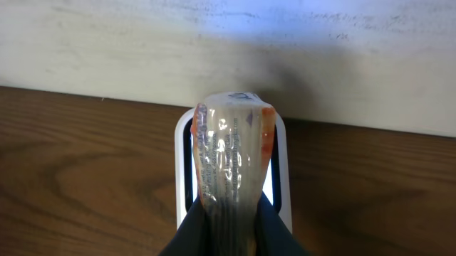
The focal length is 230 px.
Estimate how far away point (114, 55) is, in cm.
22.4
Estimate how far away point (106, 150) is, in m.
0.272
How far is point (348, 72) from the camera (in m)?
0.200
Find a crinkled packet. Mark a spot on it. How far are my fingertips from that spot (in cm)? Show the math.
Where the fingertips would meet: at (225, 211), depth ≈ 9.5 cm
Crinkled packet: at (233, 124), depth ≈ 7.2 cm
Ahead = object depth − fingertip depth = 7.2 − 9.5 = -2.3 cm
Right of the fingertips ≈ 0.3 cm
Down from the fingertips ≈ -3.6 cm
Total distance = √(ahead² + right² + down²) = √((-2.3)² + 0.3² + (-3.6)²) = 4.3 cm
